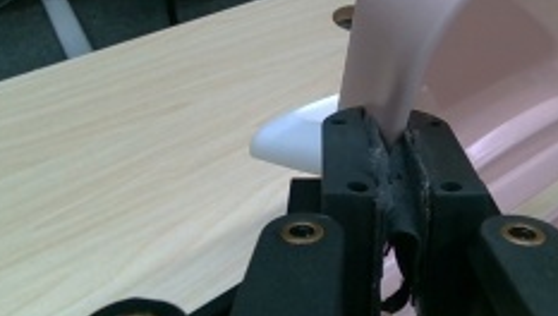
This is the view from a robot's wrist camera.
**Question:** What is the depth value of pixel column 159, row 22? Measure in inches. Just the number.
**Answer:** 63.7

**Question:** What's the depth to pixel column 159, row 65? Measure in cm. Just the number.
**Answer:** 50.0

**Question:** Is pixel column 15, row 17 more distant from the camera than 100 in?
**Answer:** No.

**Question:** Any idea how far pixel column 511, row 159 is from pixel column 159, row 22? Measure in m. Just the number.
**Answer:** 1.537

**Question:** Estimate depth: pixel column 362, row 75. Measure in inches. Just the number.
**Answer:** 4.1

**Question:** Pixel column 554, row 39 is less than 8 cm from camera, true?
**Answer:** No.

